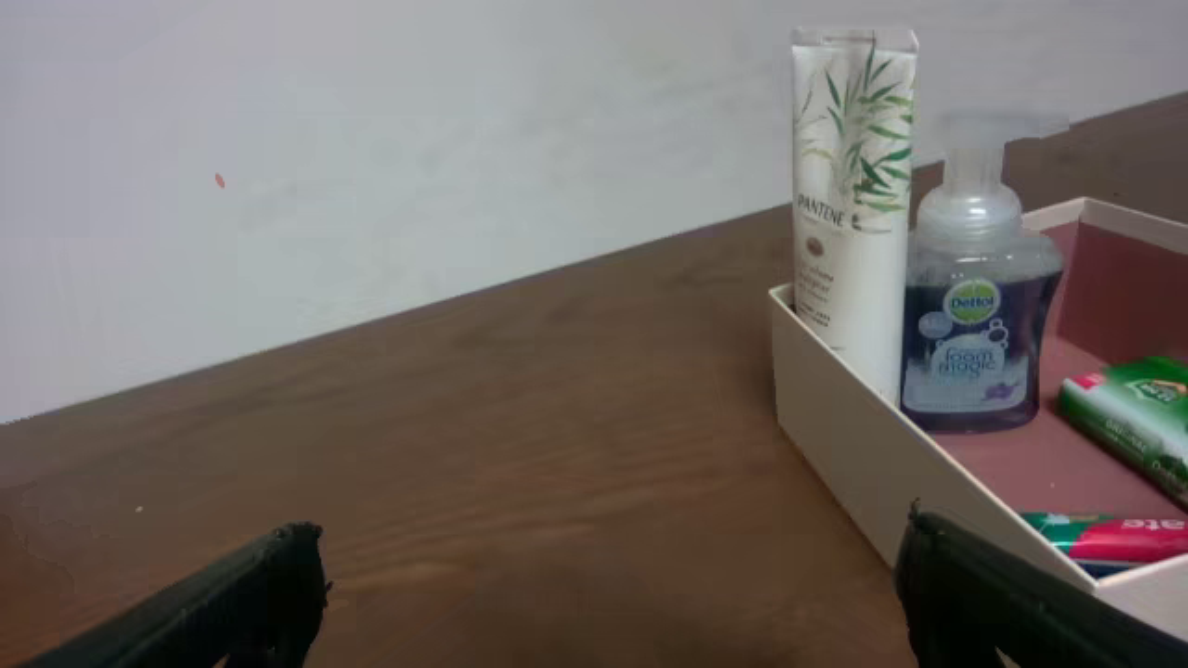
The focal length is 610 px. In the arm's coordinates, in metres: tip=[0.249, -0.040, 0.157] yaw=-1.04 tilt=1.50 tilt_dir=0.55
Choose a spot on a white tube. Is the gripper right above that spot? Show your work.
White tube: at (851, 64)
Going straight down, the gripper lands: below the picture
Offset right in the picture ~ 0.102 m
Offset up in the picture ~ 0.181 m
Picture right, in the arm's axes = (cos(yaw), sin(yaw)) = (cos(-1.04), sin(-1.04)) = (0.506, -0.862)
Picture up, in the arm's axes = (-sin(yaw), cos(yaw)) = (0.862, 0.506)
Move = offset right * picture right + offset up * picture up = 0.102 * (0.506, -0.862) + 0.181 * (0.862, 0.506) = (0.208, 0.004) m
Target = tip + move = (0.249, -0.040) + (0.208, 0.004) = (0.457, -0.036) m
Distance to move = sqrt(0.208**2 + 0.004**2) = 0.208 m
Lined up (within 0.02 m)? 0.208 >= 0.02, so no
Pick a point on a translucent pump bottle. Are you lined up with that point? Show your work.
Translucent pump bottle: at (984, 268)
Going straight down, the gripper lands: below the picture
Offset right in the picture ~ 0.165 m
Offset up in the picture ~ 0.185 m
Picture right, in the arm's axes = (cos(yaw), sin(yaw)) = (cos(-1.04), sin(-1.04)) = (0.506, -0.862)
Picture up, in the arm's axes = (-sin(yaw), cos(yaw)) = (0.862, 0.506)
Move = offset right * picture right + offset up * picture up = 0.165 * (0.506, -0.862) + 0.185 * (0.862, 0.506) = (0.243, -0.049) m
Target = tip + move = (0.249, -0.040) + (0.243, -0.049) = (0.492, -0.089) m
Distance to move = sqrt(0.243**2 + (-0.049)**2) = 0.248 m
Lined up (within 0.02 m)? 0.248 >= 0.02, so no
